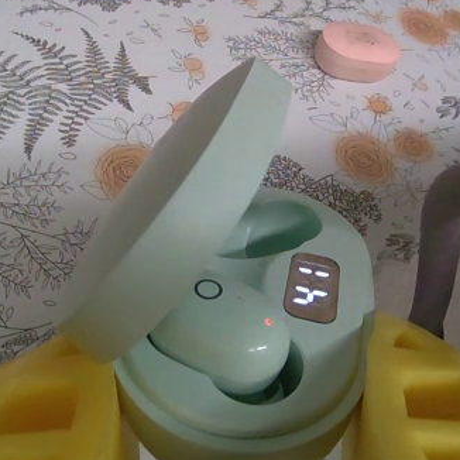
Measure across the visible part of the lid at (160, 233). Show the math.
Actual span ≈ 4.8 cm
Opposite edges: (81, 344), (277, 73)
Apparent span = √((277 − 81)² + (344 − 73)²) = 334 px
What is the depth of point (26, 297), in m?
0.251
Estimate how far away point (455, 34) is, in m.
0.464
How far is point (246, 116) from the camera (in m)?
0.075
